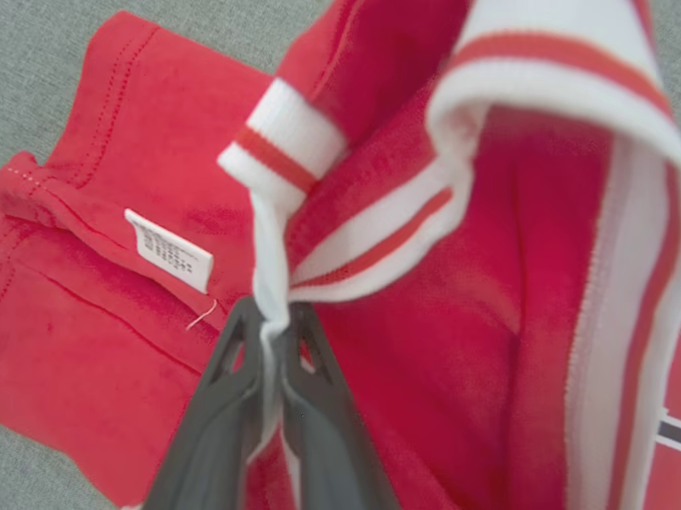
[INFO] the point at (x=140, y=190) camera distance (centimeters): 16.7
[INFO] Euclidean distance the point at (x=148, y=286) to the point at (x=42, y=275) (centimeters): 3.9
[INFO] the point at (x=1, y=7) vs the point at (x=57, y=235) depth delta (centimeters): 2.9
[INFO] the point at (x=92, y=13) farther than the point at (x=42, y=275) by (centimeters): 2.9
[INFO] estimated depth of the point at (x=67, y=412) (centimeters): 15.7
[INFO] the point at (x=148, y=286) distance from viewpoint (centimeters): 15.8
